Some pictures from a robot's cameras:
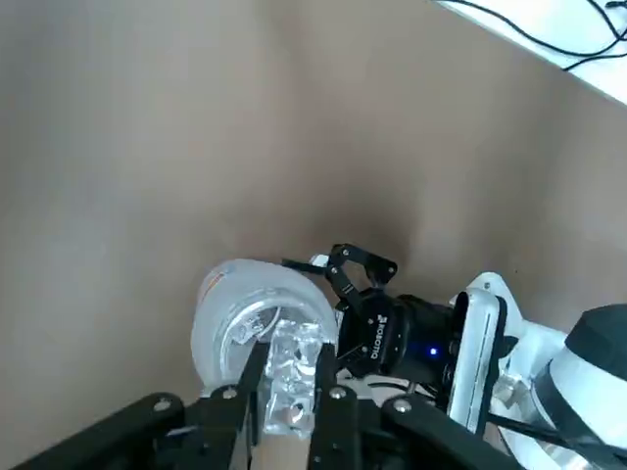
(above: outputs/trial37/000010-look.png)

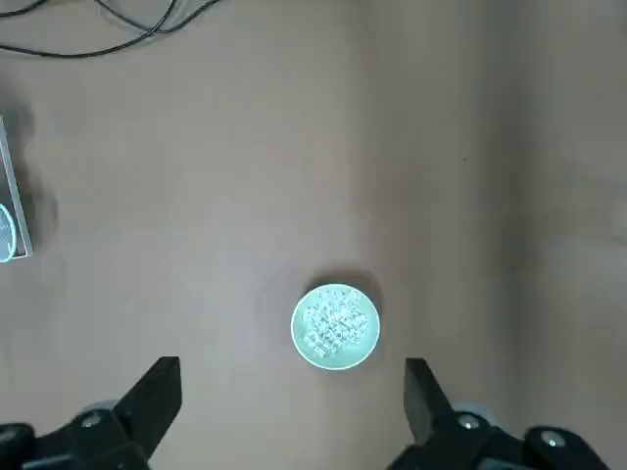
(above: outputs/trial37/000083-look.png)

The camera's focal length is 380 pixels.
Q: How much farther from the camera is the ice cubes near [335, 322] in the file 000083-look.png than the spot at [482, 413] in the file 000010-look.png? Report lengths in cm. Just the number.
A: 32.4
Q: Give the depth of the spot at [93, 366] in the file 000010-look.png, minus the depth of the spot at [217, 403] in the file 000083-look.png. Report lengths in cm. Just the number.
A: -26.6
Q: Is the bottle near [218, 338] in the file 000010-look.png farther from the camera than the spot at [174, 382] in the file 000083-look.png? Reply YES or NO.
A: YES
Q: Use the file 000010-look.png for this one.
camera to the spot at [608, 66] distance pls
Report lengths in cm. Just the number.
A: 59.0
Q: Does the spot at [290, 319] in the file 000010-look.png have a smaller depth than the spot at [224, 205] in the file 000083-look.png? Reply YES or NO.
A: YES
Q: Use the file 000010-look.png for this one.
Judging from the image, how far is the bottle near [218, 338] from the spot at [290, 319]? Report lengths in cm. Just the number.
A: 4.3
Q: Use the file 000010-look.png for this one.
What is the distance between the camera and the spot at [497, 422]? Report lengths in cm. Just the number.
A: 32.8
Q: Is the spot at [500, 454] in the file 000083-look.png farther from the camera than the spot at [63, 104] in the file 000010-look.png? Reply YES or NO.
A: NO
